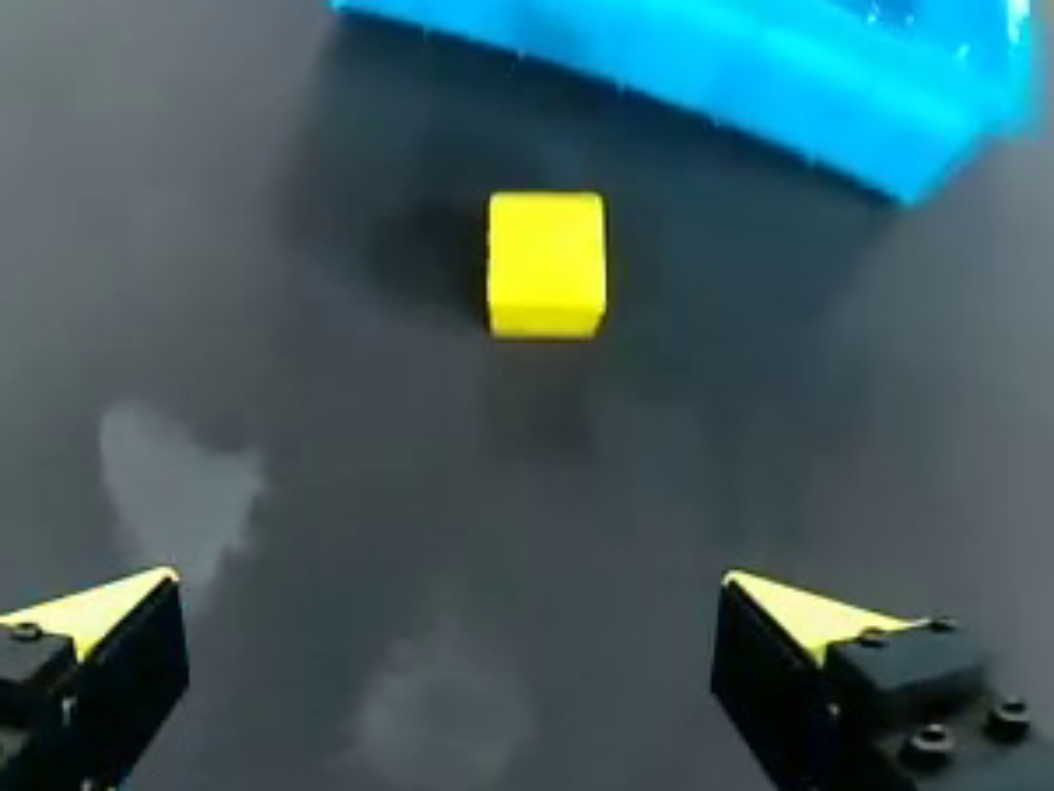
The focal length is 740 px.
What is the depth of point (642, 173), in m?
0.226
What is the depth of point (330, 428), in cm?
21.2
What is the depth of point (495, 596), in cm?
19.5
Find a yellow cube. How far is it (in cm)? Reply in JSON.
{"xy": [548, 232], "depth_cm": 19.0}
